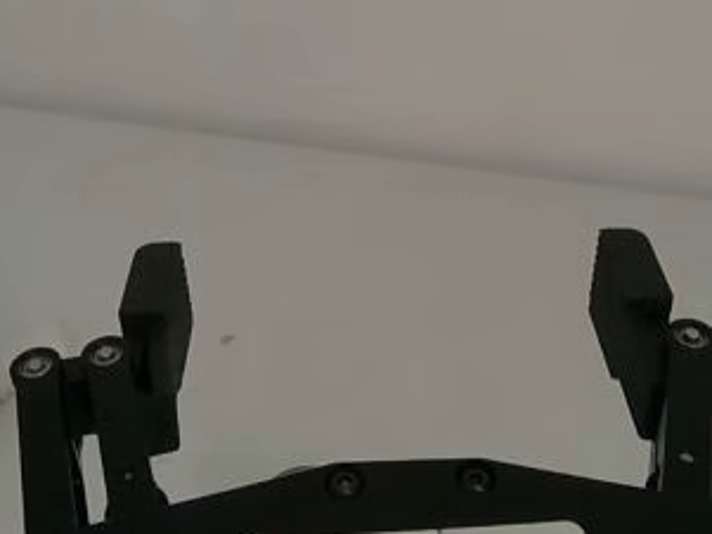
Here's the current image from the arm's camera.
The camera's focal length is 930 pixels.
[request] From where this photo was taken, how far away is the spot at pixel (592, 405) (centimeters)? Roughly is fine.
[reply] approx. 40 centimeters
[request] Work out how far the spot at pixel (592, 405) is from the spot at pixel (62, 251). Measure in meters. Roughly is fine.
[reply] approx. 0.27 meters
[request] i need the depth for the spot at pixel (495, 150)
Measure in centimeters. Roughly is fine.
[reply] approx. 57 centimeters
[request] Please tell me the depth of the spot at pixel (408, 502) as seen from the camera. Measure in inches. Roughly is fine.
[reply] approx. 5 inches
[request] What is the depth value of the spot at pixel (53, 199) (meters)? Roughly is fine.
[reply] approx. 0.51 meters
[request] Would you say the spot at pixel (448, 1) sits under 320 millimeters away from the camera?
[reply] no
